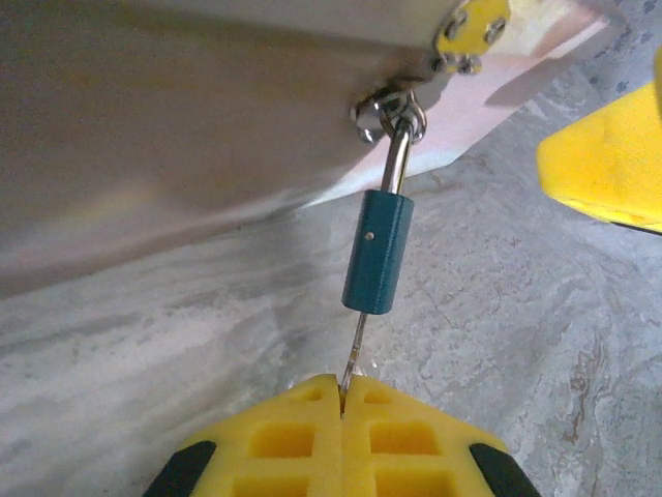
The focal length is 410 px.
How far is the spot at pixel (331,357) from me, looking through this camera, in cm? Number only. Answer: 11.5
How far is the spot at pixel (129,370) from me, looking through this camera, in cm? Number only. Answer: 8.6
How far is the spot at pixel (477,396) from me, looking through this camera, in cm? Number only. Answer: 14.0
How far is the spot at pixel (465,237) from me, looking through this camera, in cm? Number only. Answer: 18.1
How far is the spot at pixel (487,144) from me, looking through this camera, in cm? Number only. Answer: 23.7
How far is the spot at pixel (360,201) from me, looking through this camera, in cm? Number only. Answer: 15.2
